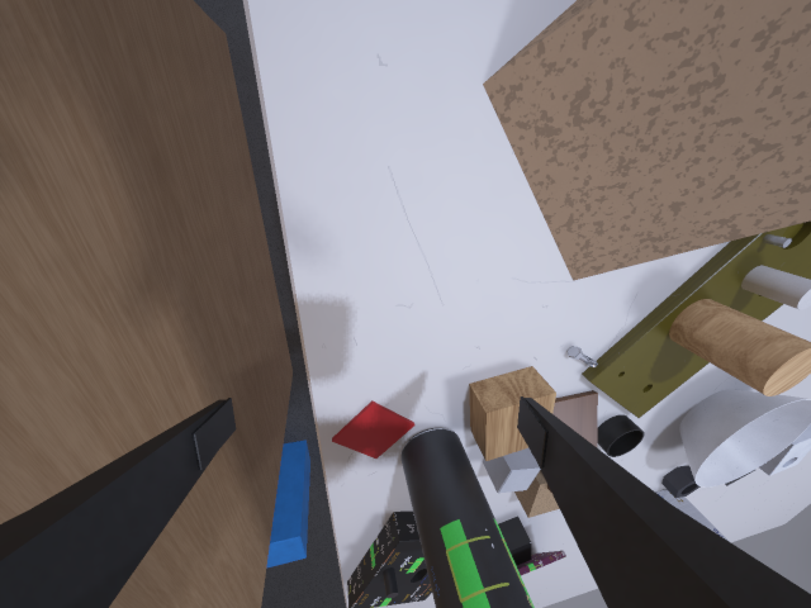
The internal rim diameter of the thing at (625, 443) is 0.038m.
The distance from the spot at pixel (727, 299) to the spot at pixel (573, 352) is 0.133m.
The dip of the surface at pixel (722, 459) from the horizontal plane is 55 deg.
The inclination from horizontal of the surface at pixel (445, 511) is 90 deg.
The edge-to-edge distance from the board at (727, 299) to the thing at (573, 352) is 0.006m.
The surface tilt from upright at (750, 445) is 35 deg.
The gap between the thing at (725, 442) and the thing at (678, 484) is 0.051m.
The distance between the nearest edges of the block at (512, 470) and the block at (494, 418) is 0.023m.
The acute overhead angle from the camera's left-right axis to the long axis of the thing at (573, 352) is 35 deg.
